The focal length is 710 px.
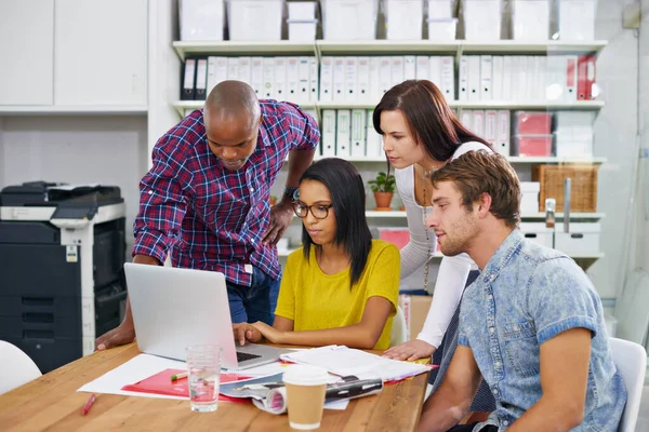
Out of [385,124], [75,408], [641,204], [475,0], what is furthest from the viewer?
[475,0]

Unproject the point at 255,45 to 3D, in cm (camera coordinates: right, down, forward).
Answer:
(-37, -92, 382)

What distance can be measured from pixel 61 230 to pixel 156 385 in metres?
2.41

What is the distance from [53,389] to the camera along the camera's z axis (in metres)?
1.30

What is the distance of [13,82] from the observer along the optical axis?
12.7 feet

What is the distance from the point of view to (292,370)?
1078 millimetres

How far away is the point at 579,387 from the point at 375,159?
268 cm

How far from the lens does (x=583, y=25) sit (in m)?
3.54

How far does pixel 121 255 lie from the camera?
12.7ft

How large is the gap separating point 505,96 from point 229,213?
2202mm

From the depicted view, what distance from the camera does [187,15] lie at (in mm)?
3881

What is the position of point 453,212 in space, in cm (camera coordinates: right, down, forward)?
(26, -1, 144)

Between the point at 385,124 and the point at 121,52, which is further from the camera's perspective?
the point at 121,52

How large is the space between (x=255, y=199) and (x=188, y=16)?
210 centimetres

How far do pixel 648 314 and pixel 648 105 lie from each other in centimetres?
90

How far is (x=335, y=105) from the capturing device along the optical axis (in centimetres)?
380

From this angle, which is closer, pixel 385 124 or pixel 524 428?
pixel 524 428

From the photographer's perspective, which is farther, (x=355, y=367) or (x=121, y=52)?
(x=121, y=52)

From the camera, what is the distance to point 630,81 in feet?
10.6

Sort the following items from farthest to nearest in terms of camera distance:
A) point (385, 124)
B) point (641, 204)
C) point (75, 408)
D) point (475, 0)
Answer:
1. point (475, 0)
2. point (641, 204)
3. point (385, 124)
4. point (75, 408)

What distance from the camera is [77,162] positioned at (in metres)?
4.27

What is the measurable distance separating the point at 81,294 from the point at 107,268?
0.73 feet

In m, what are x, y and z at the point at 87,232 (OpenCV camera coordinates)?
(-1.16, 0.08, 3.49)
